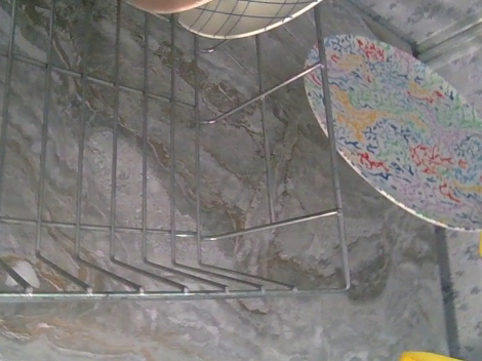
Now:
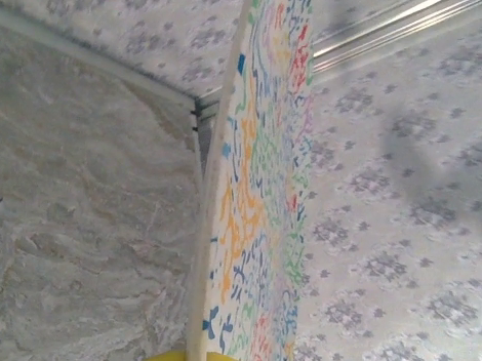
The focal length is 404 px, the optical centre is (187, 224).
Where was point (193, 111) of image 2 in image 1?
[412, 54]
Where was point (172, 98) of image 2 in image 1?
[397, 39]
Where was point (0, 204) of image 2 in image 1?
[288, 94]
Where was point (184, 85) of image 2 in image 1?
[405, 29]
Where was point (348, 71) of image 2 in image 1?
out of view
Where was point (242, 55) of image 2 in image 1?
moved
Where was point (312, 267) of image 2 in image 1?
out of view
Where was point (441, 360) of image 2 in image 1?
out of view
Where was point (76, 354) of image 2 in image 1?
[337, 228]
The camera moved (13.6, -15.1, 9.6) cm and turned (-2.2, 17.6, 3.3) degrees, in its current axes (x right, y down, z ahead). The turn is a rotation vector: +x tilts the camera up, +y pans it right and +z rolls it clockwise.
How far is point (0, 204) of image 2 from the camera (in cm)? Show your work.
Match in image 1: (288, 94)
Lens distortion: small
Without the rotation = (288, 94) rotated by (2.2, -17.6, -3.3) degrees = (154, 78)
Disparity in x = 154 - 0 = 154 px
Pixels from centre = 154 - 187 = -33 px
Depth = (focal length * move right - pixels from centre * move ahead) / disparity = (404 * 13.6 - (-33) * 9.6) / 154 = (5494.4 - (-316.8)) / 154 = 5811.2 / 154 = 37.7 cm
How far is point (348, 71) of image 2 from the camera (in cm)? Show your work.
Match in image 1: out of view, so can't triangulate
Depth ≈ 56.6 cm
